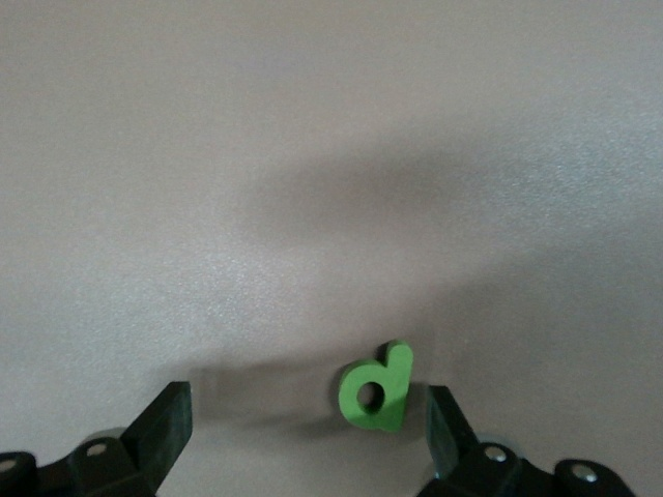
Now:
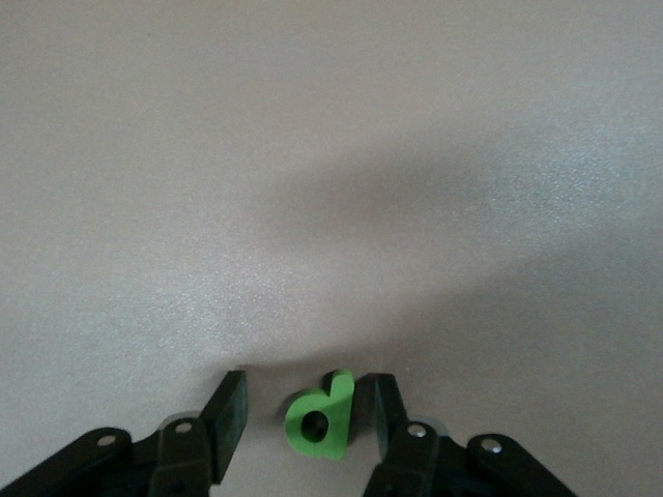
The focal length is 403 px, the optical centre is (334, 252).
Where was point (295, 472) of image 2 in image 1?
[347, 444]
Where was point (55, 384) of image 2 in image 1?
[104, 348]
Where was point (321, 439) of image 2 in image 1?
[377, 411]
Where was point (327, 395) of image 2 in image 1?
[385, 366]
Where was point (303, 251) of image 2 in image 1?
[361, 218]
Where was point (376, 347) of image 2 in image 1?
[434, 319]
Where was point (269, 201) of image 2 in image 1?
[328, 166]
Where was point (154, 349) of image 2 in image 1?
[206, 315]
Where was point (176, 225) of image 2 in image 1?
[231, 188]
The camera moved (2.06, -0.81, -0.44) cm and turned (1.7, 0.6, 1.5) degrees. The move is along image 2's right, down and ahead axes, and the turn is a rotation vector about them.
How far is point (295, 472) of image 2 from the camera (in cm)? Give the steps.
Match in image 1: (347, 444)
Lens distortion: small
Without the rotation = (347, 444) rotated by (-1.7, -0.6, -1.5) degrees = (348, 458)
Parallax in x = 348 - 295 = 53 px
Pixels from centre = 348 - 334 = 14 px
Depth = (focal length · move right - pixels from centre · move ahead) / parallax = (403 · 2.06 - 14 · (-0.44)) / 53 = (830.18 - (-6.16)) / 53 = 836.34 / 53 = 15.8 cm
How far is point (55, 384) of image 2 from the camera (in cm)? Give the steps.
Match in image 1: (104, 348)
Lens distortion: small
Without the rotation = (104, 348) rotated by (-1.7, -0.6, -1.5) degrees = (99, 368)
Parallax in x = 99 - 55 = 44 px
Pixels from centre = 99 - 334 = -235 px
Depth = (focal length · move right - pixels from centre · move ahead) / parallax = (403 · 2.06 - (-235) · (-0.44)) / 44 = (830.18 - 103.4) / 44 = 726.78 / 44 = 16.5 cm
